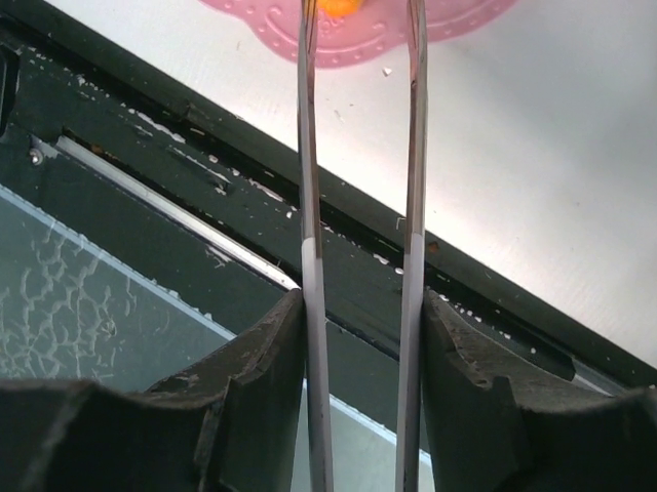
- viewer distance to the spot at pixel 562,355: 27.6 centimetres.
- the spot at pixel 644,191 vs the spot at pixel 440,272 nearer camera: The spot at pixel 644,191.
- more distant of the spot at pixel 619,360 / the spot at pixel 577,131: The spot at pixel 619,360.
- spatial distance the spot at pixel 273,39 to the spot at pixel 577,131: 17.7 centimetres.
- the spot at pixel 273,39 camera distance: 25.4 centimetres.
